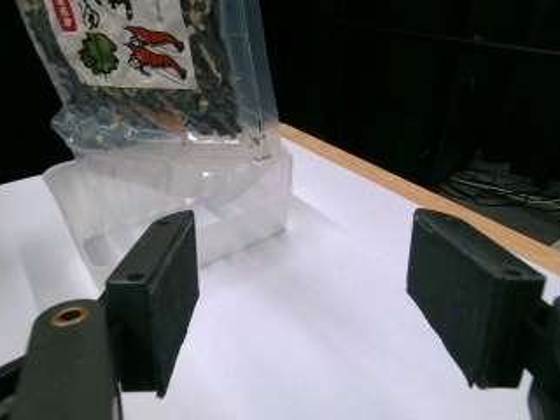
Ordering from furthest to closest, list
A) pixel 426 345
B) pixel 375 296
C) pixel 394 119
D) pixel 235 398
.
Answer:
pixel 394 119 > pixel 375 296 > pixel 426 345 > pixel 235 398

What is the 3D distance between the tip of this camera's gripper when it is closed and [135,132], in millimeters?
204

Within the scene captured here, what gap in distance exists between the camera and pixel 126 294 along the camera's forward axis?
68 millimetres

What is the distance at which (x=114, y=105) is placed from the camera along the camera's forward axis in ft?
0.866

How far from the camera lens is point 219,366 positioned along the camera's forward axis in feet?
0.977

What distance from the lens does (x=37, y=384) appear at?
50mm

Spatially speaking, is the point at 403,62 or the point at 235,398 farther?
the point at 403,62

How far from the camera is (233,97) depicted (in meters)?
0.236

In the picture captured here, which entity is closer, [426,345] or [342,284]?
[426,345]

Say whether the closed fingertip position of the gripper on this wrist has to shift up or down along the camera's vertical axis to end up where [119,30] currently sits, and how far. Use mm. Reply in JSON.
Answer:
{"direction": "up", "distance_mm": 114}

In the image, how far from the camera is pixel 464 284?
0.078 m

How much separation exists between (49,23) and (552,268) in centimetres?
50.3

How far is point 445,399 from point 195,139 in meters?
0.259

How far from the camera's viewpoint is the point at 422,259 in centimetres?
9.5

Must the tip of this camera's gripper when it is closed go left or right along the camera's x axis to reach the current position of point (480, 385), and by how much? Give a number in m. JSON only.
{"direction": "right", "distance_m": 0.033}

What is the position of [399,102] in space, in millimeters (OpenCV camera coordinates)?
(501, -451, 1603)

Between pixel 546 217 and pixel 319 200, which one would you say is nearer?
pixel 319 200

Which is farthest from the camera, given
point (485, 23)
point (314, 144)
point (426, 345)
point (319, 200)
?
point (485, 23)

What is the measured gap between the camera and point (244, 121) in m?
0.242

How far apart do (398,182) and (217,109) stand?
1.287 feet

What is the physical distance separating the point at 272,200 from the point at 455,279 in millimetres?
331

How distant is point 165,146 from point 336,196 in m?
0.292

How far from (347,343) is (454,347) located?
0.251m

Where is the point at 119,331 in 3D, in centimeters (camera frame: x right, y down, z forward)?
(-2.9, 2.2, 6.8)

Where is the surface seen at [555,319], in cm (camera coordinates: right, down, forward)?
(4.6, 1.8, 6.4)

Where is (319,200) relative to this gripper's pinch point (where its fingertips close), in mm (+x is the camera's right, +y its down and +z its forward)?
(46, -19, 393)

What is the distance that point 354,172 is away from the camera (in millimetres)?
598
